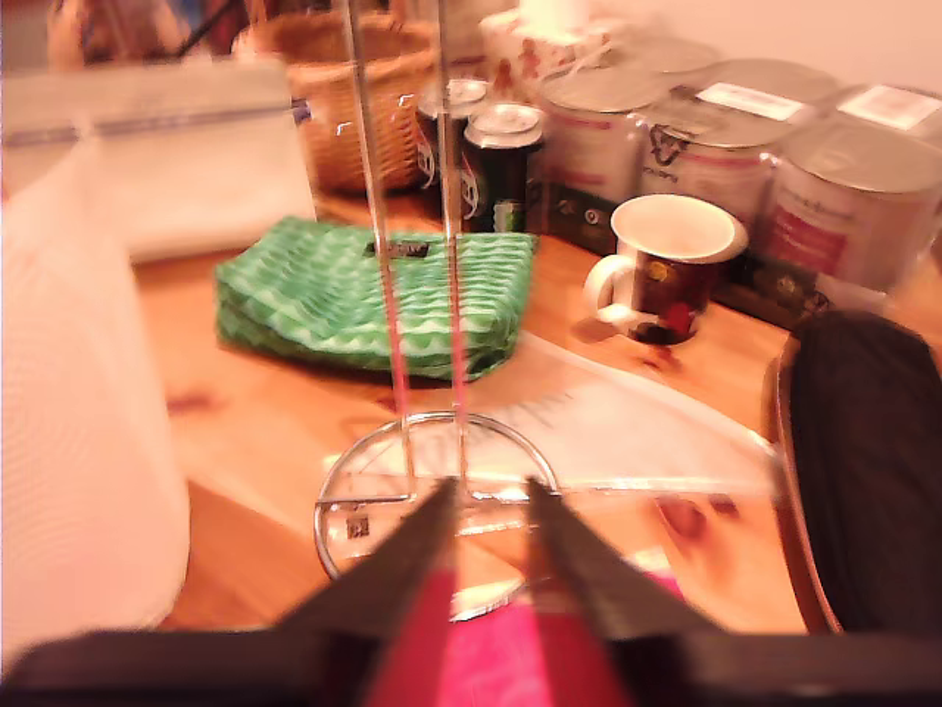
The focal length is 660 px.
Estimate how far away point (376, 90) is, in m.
0.570
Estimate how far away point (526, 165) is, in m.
0.502
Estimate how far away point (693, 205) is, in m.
0.473
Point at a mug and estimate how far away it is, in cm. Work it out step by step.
Position in the image: (649, 290)
Edges: (623, 330), (696, 199)
Span in pixels = √((696 - 623)² + (330 - 199)²) = 150 px
Physical span ≈ 10.6 cm
Distance = focal length × physical span / span in pixels = 660 × 10.6 / 150 = 46.6 cm
